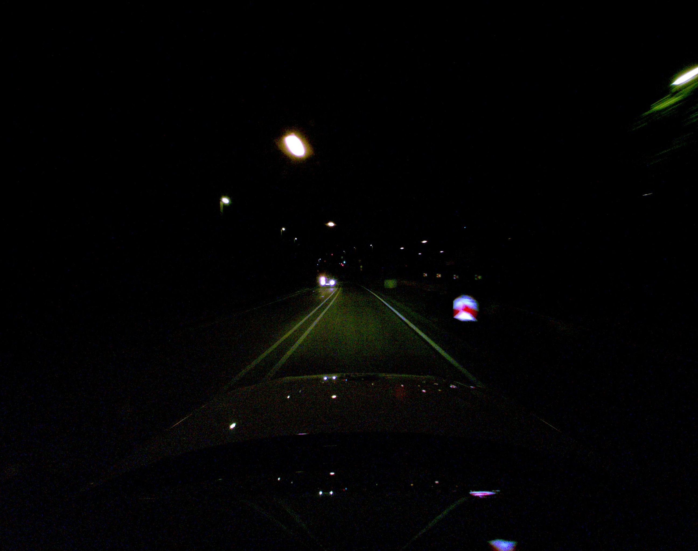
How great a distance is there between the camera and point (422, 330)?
23.4 feet

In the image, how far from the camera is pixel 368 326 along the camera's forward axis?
7868mm

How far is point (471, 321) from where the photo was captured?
22.0 ft

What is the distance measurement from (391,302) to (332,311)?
4.38 meters

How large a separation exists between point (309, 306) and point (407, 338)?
810cm

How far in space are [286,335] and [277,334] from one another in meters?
0.42

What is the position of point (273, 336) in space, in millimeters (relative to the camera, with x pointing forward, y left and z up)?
(6722, 2079, -1599)

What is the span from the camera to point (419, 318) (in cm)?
868

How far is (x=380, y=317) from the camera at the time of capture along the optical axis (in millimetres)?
9463

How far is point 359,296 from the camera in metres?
19.9

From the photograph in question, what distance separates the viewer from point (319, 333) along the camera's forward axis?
7.01m

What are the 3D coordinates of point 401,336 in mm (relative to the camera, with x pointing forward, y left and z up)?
(6544, -1184, -1552)

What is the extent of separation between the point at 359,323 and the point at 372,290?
698 inches

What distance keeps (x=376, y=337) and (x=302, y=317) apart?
4139 mm

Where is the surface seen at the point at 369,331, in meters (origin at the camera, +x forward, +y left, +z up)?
(7.31, -0.43, -1.58)

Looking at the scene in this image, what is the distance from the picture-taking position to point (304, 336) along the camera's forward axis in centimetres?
676

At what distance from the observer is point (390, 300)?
1576cm
